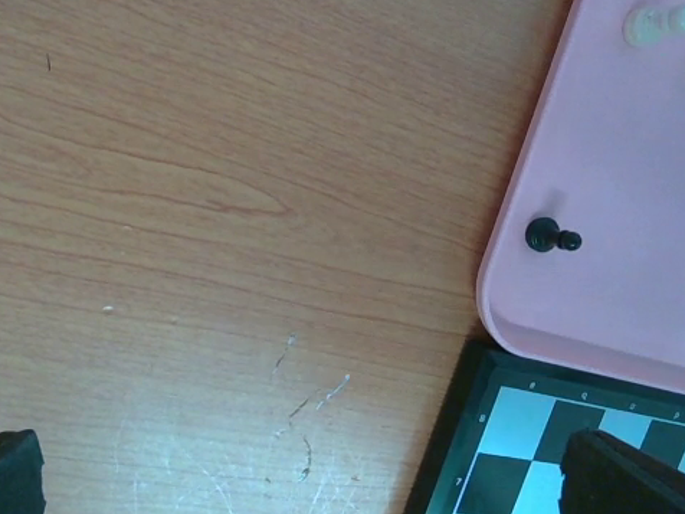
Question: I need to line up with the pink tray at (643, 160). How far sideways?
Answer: 6.3 inches right

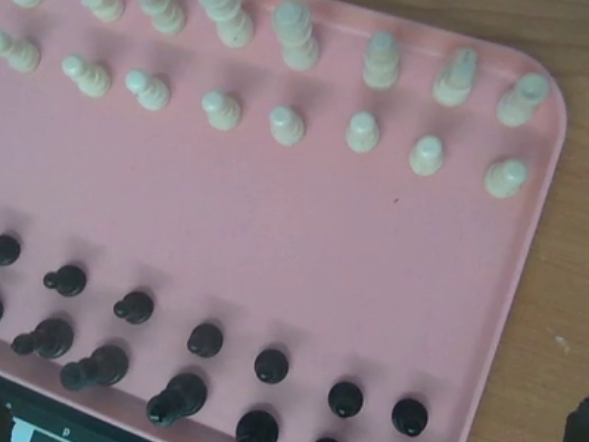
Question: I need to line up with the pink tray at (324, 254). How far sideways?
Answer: 0.6 inches right

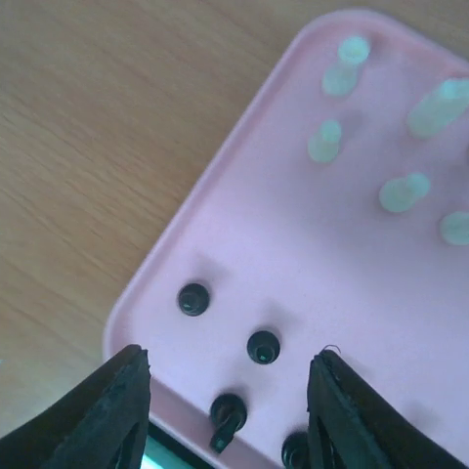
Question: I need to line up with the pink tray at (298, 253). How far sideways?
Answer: 1.2 inches right

